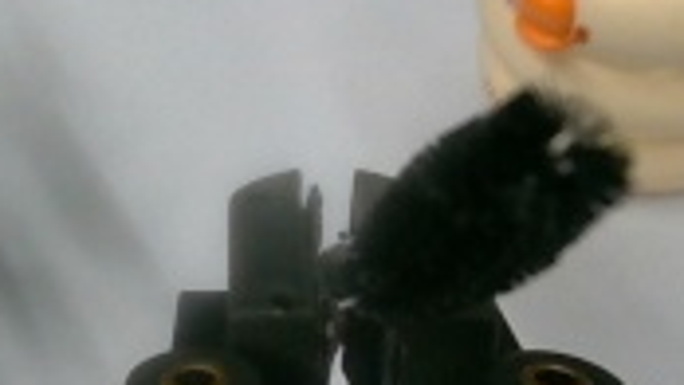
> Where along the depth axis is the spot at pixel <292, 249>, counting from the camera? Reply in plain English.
Its depth is about 8.8 cm.
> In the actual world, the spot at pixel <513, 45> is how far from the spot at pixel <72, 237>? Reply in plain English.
Close to 17.3 cm.
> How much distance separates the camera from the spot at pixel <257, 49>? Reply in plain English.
34.2 cm or so.
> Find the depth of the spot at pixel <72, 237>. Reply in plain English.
Looks like 31.5 cm.
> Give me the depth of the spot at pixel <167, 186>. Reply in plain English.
That's 31.8 cm.
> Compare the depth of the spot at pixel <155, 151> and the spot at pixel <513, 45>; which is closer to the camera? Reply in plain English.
The spot at pixel <513, 45>, I think.
